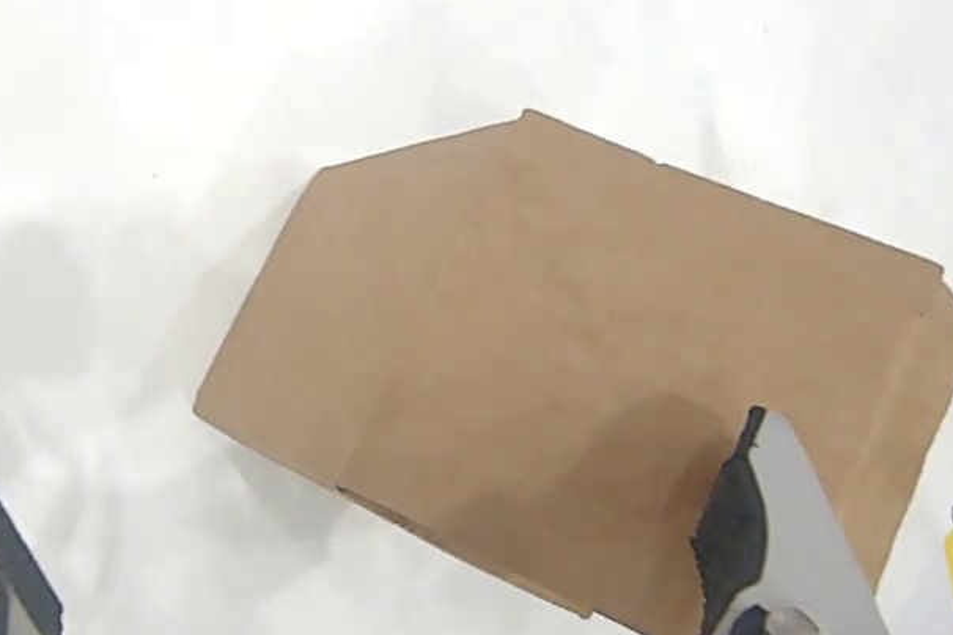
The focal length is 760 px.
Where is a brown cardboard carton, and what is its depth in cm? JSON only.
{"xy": [518, 340], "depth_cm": 14.1}
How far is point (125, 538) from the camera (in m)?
0.192
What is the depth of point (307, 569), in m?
0.221
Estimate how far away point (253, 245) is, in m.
0.203
